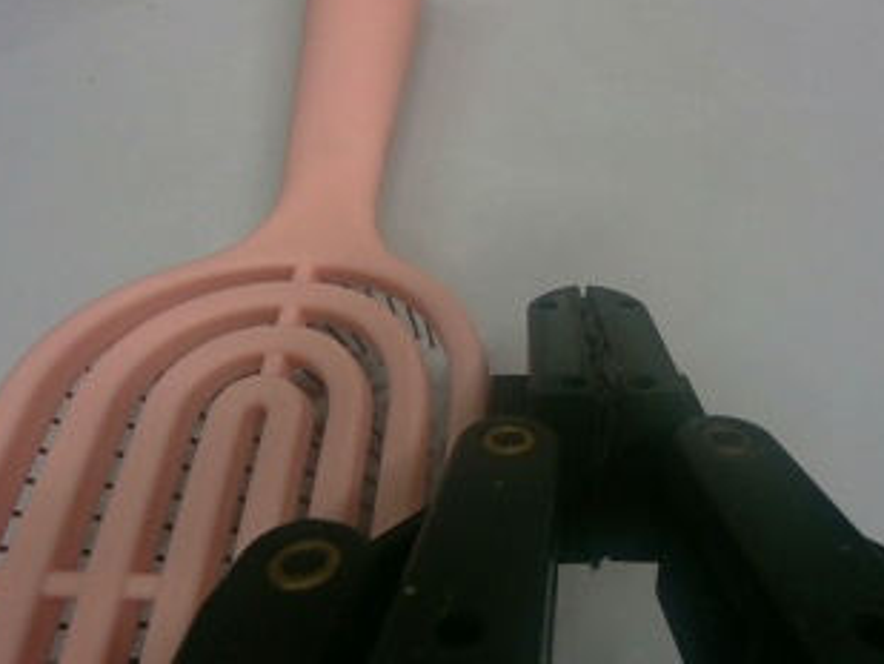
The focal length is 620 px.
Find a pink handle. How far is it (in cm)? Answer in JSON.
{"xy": [361, 18], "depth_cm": 14.9}
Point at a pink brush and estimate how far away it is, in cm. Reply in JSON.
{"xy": [184, 427], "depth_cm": 9.4}
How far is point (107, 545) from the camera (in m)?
0.084
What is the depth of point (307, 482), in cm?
9.5
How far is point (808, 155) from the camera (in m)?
0.174
